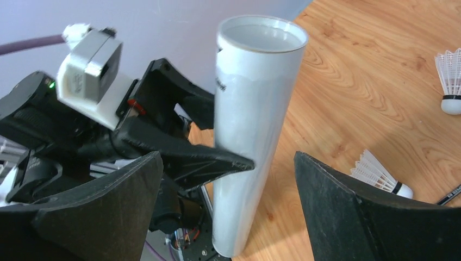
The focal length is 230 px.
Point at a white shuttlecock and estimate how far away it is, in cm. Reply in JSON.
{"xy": [448, 60], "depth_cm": 30.1}
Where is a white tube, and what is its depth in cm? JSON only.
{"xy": [261, 41], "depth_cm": 19.2}
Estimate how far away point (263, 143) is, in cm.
21.2
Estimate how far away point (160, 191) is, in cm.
44.5
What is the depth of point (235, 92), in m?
0.178
